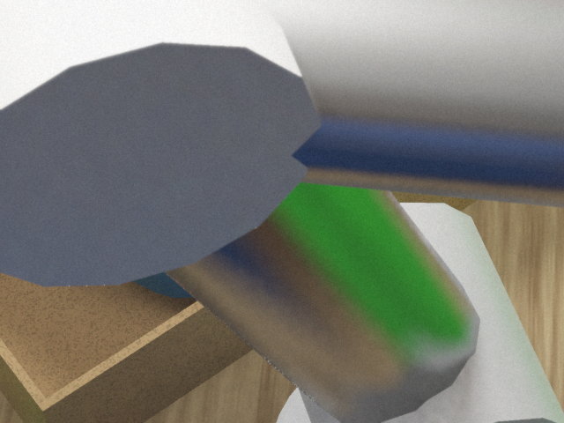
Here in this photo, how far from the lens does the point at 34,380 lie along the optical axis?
2.840 feet

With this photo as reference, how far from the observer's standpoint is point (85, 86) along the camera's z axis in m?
0.40

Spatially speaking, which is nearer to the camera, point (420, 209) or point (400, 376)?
point (400, 376)

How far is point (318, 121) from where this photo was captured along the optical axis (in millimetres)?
445

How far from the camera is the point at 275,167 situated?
1.499 ft

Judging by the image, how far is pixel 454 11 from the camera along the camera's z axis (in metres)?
0.45

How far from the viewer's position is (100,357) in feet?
2.86

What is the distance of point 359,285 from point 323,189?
0.06 meters

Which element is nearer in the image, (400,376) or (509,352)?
(400,376)

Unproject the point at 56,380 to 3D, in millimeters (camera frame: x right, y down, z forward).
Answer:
(-124, 93, 865)

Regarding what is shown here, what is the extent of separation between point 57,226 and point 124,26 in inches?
2.86

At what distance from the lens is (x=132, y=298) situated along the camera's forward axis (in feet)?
2.93

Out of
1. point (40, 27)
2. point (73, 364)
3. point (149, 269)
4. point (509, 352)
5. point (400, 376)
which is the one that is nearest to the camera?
point (40, 27)

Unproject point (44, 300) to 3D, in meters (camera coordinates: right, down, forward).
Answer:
(-0.135, 0.050, 0.895)

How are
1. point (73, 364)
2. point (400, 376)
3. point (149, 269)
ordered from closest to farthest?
point (149, 269)
point (400, 376)
point (73, 364)

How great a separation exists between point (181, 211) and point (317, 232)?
8.6cm

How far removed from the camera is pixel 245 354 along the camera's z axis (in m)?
0.88

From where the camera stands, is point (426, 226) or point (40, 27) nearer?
point (40, 27)

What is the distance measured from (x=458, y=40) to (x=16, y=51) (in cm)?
12.4

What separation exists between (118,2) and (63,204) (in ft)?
0.21

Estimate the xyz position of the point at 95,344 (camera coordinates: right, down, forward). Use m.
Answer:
(-0.104, 0.074, 0.878)

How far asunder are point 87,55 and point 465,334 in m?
0.31

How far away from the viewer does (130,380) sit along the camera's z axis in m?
0.81
